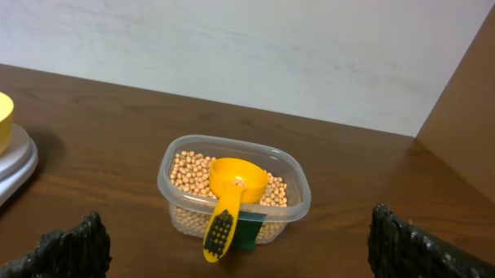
Q: Where is the scale at (x=1, y=175) left-right relative to the gripper fingers, and how far? Roughly is fine.
A: Maybe 236 mm left.
Q: The scoop at (x=232, y=170): still ahead of the fingertips after they advance 280 mm in the direction they face?
A: no
Q: Would moving the gripper 190 mm in its pointing direction leave it still before the scale at (x=1, y=175)?
A: no
Q: Is the pointing axis of your fingers within 40 mm of the scoop at (x=232, y=170)?
A: no
